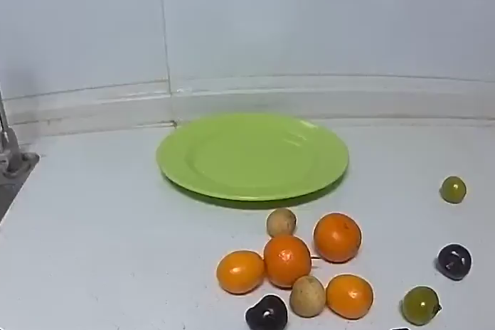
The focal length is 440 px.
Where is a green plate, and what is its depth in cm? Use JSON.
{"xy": [229, 156], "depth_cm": 51.2}
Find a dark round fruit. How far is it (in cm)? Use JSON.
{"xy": [264, 316], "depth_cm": 28.2}
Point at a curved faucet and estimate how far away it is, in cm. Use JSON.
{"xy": [12, 159], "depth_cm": 55.4}
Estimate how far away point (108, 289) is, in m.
0.340
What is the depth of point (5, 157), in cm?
52.6
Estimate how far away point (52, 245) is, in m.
0.394
